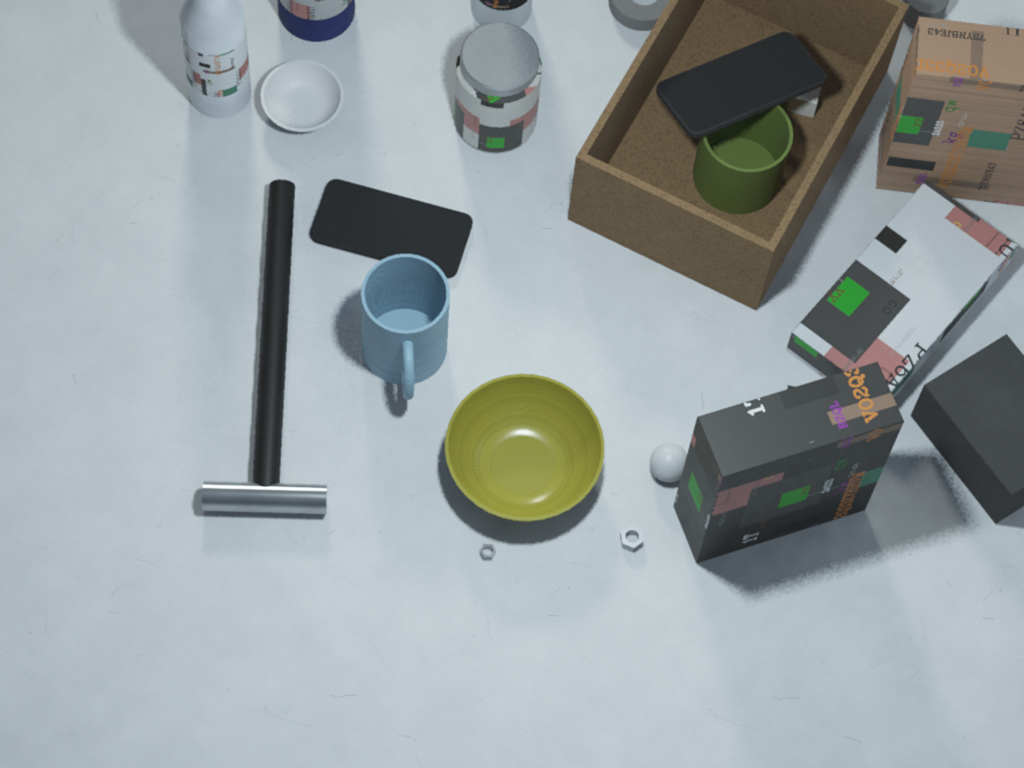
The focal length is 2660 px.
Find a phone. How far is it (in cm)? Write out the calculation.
Pixel: (389, 225)
Edges: (318, 208), (464, 247)
Size in the image = sqrt((464 - 318)^2 + (247 - 208)^2) = 151 px
True size: about 14.3 cm
Distance from the camera = focal length * true size / size in the image = 2660 * 14.3 / 151 = 251.9 cm
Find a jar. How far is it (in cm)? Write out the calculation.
Pixel: (497, 87)
Edges: (455, 84), (539, 89)
Size in the image = sqrt((539 - 455)^2 + (89 - 84)^2) = 84 px
True size: about 7.9 cm
Distance from the camera = focal length * true size / size in the image = 2660 * 7.9 / 84 = 250.2 cm
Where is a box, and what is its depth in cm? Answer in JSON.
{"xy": [786, 461], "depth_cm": 222.7}
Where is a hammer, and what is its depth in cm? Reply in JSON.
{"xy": [271, 384], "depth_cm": 241.7}
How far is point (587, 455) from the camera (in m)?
2.40
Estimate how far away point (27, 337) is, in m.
2.45
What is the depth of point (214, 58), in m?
2.46
